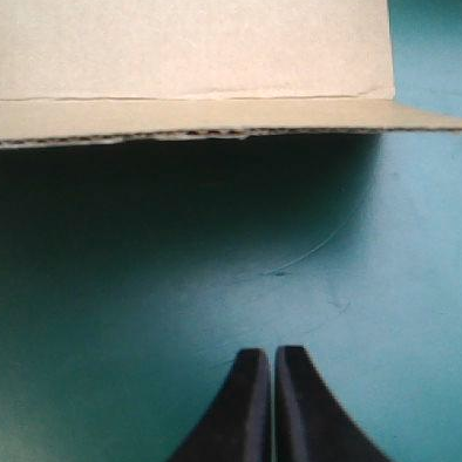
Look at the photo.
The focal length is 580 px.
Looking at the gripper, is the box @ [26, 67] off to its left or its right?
Left.
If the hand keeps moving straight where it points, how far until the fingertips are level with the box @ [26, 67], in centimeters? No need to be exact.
12 centimeters.
